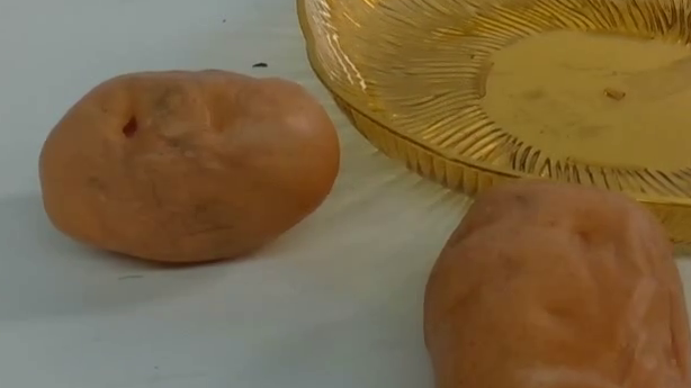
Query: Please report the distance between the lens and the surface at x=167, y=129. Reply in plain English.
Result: That's 11.8 inches.
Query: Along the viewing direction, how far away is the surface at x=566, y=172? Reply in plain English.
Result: 14.8 inches.
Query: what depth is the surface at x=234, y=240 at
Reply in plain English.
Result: I'd estimate 12.6 inches.
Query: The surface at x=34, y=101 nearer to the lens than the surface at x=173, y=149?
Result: No.
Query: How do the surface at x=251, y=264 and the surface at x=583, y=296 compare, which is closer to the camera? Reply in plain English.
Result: The surface at x=583, y=296 is in front.
